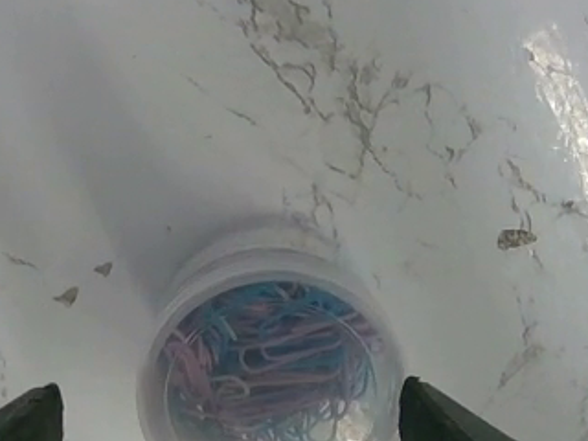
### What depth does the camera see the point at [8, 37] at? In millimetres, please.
The point at [8, 37] has a depth from the camera of 185 mm.

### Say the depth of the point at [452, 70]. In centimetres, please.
The distance between the lens and the point at [452, 70] is 19.5 cm.

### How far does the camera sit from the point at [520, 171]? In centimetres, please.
The depth of the point at [520, 171] is 20.1 cm.

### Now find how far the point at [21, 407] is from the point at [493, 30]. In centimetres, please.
The distance of the point at [493, 30] from the point at [21, 407] is about 14.6 cm.

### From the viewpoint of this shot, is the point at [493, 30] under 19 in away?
yes

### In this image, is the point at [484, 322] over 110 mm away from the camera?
yes

